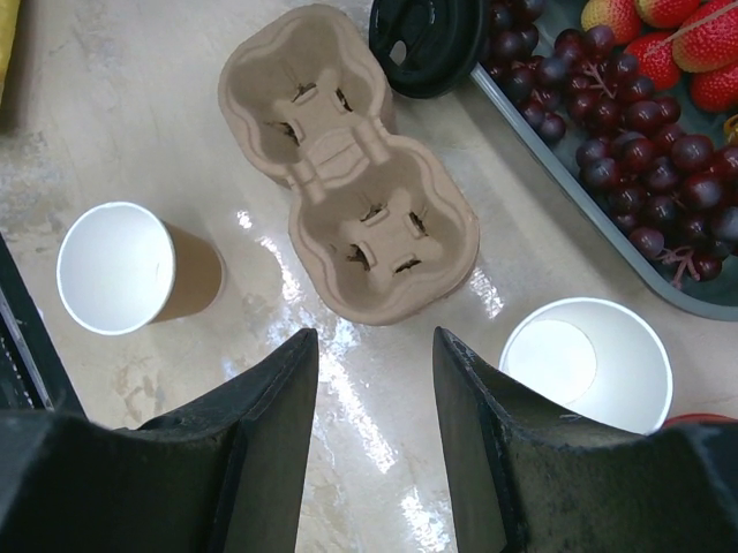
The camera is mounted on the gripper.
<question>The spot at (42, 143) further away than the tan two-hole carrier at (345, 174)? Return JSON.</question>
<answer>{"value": true}</answer>
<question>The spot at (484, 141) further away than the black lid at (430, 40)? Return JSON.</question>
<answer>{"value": true}</answer>
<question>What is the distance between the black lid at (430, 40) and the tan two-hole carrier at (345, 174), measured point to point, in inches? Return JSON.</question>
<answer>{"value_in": 3.9}</answer>
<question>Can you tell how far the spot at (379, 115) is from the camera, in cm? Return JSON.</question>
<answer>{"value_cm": 28.2}</answer>
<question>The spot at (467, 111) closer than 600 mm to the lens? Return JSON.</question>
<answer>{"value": true}</answer>
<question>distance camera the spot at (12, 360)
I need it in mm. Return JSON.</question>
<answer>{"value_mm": 409}</answer>
